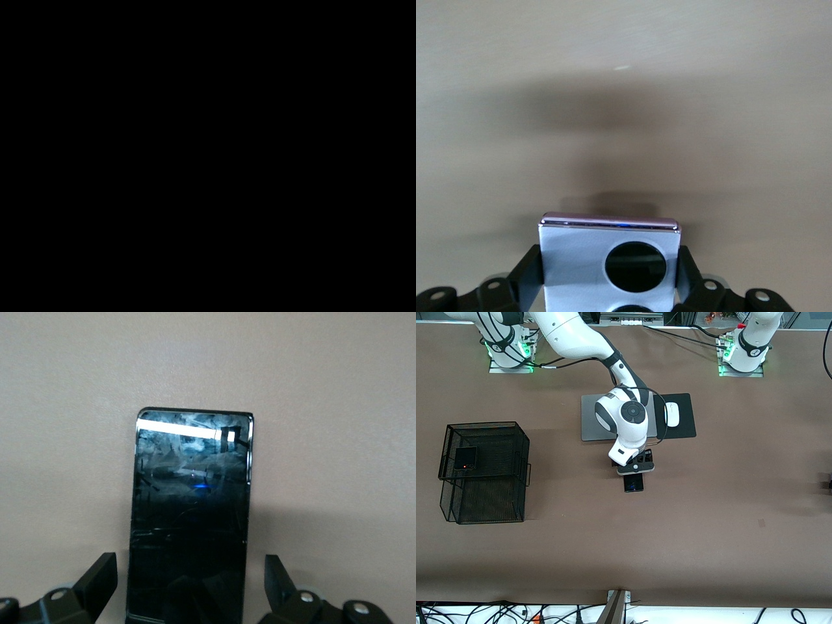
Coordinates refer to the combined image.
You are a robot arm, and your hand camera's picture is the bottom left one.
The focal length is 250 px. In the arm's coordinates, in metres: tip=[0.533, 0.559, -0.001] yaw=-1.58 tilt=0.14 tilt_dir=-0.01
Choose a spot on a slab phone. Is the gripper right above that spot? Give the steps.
Slab phone: at (192, 521)
Where the gripper would land: (193, 560)
Offset right in the image ~ 0.001 m
Offset up in the image ~ 0.028 m
Image right, in the arm's axes = (cos(yaw), sin(yaw)) = (cos(-1.58), sin(-1.58)) = (-0.009, -1.000)
Image up, in the arm's axes = (-sin(yaw), cos(yaw)) = (1.000, -0.009)
Move = offset right * image right + offset up * image up = 0.001 * (-0.009, -1.000) + 0.028 * (1.000, -0.009) = (0.028, -0.001) m
New position = tip + move = (0.533, 0.559) + (0.028, -0.001) = (0.561, 0.558) m
Distance to move = sqrt(0.028**2 + (-0.001)**2) = 0.028 m
Lined up (within 0.02 m)? 0.028 >= 0.02, so no
